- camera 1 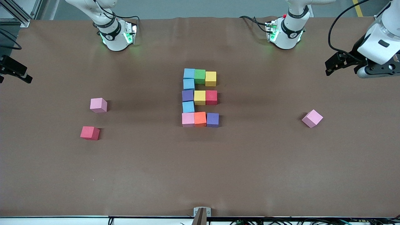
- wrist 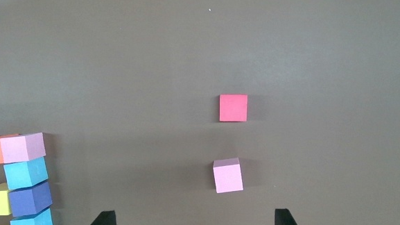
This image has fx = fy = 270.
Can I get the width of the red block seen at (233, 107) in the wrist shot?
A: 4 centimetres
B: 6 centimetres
B
